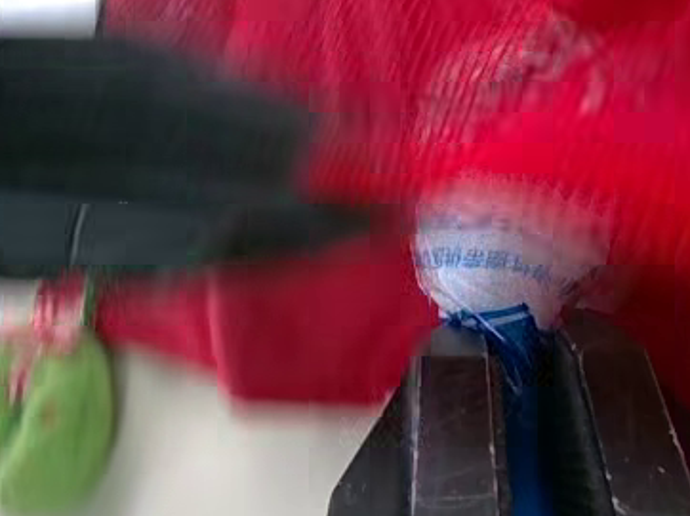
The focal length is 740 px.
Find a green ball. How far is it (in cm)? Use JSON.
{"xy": [42, 442], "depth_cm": 22.6}
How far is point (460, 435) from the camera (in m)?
0.067
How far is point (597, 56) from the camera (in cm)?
9.0
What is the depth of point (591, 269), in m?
0.086
